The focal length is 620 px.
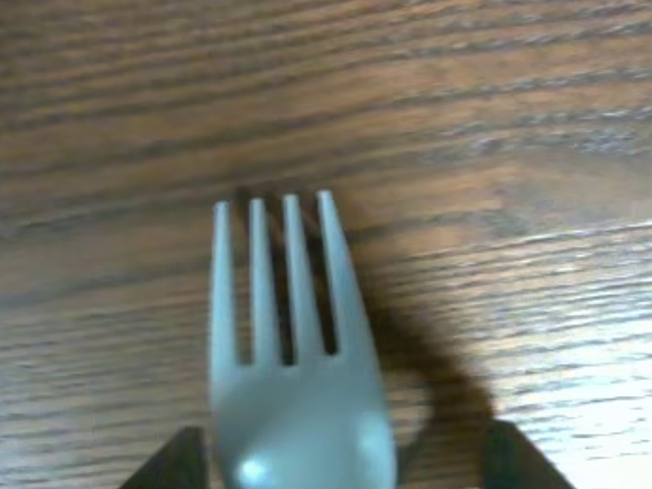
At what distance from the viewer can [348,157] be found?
0.09m

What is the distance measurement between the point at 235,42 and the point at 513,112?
0.139 feet

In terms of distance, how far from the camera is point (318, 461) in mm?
90

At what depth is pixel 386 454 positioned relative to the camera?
93mm

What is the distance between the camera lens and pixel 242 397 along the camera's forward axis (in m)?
0.09

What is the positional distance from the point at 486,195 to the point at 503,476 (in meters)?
0.04

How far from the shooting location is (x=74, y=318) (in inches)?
3.90

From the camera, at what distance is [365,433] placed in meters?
0.09

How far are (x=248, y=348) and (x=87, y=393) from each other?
0.094ft

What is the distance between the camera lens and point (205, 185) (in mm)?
94

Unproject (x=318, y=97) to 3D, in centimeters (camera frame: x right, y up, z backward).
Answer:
(-0.1, 2.2, -9.1)

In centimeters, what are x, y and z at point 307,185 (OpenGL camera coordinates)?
(-0.3, 0.9, -9.3)

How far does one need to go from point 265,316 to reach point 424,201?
0.097ft

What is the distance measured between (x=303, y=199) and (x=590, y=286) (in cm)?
4.6

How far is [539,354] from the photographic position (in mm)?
95

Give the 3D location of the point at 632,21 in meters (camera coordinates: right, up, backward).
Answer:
(0.044, 0.032, -0.087)

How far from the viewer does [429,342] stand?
0.315ft
